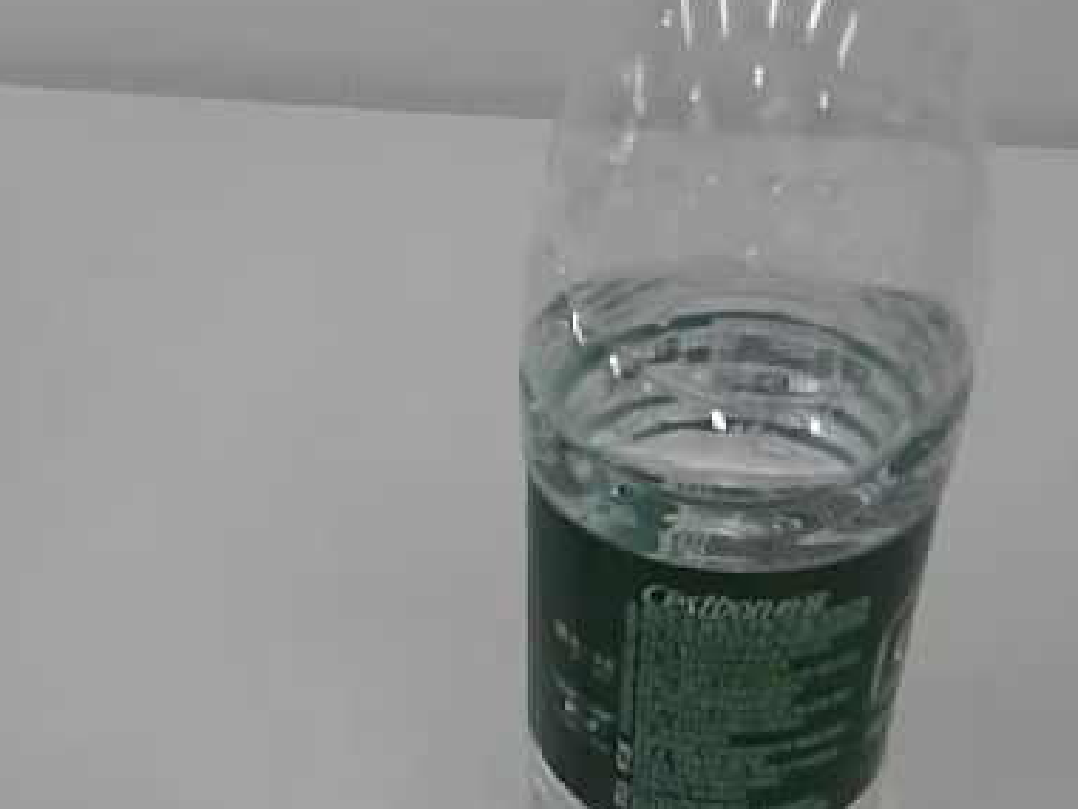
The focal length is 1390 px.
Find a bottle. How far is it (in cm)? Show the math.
Position in the image: (707, 733)
Opposite edges: (524, 438), (952, 465)
Size in the image = √((952 - 524)² + (465 - 438)²) = 429 px
Physical size ≈ 5.6 cm
Distance = focal length × physical size / size in the image = 1390 × 5.6 / 429 = 18.1 cm
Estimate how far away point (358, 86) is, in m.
0.512
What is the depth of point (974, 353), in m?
0.357
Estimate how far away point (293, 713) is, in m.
0.271
